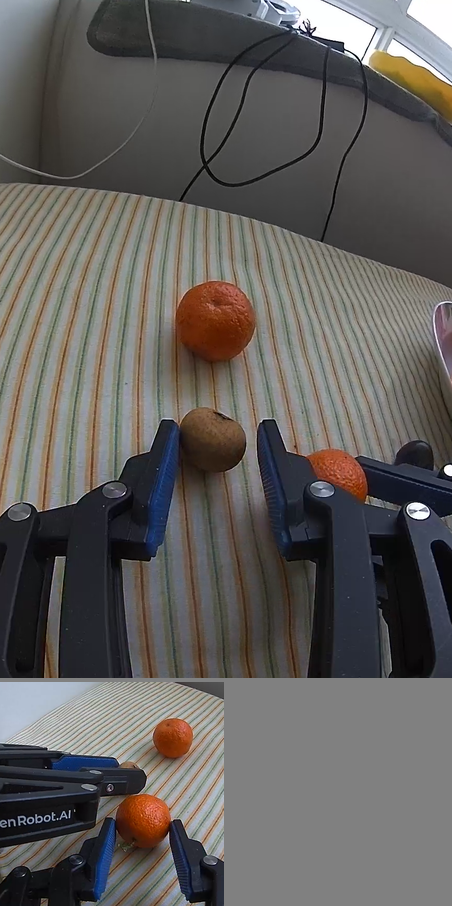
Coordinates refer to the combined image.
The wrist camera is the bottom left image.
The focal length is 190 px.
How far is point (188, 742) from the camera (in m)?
0.169
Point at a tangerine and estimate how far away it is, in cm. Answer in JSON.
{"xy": [143, 820], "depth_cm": 10.9}
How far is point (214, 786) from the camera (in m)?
0.156
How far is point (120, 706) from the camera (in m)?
0.256
